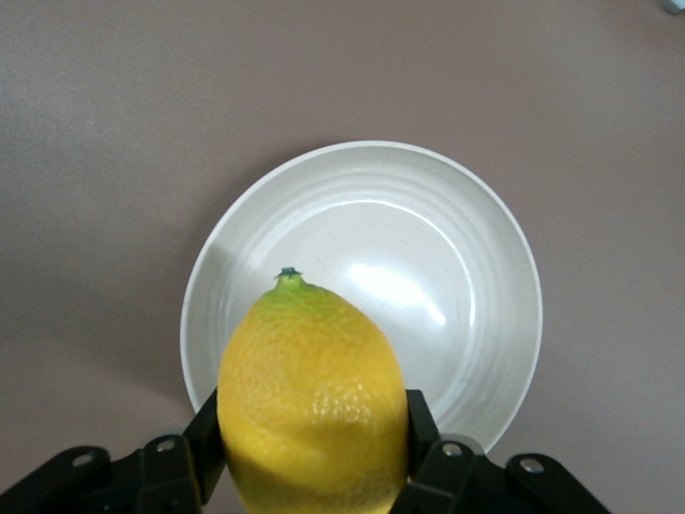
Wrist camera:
How do the lemon at column 313, row 398 and the point at column 396, row 170 compare, which is closer to the camera?
The lemon at column 313, row 398.
whats closer to the camera the point at column 463, row 21 or the point at column 378, row 429
The point at column 378, row 429.
Kindly provide the distance between the lemon at column 313, row 398 and the point at column 396, row 170.
14.5 cm.
Depth of the point at column 380, row 285 from the viewer?
23.5 cm.
What distance separates the point at column 152, row 280 from the camera?
21.3 cm.
please estimate depth for the point at column 444, row 47
24.3 cm.
the point at column 121, row 365 further than 30 cm from cam
True or false?
False.
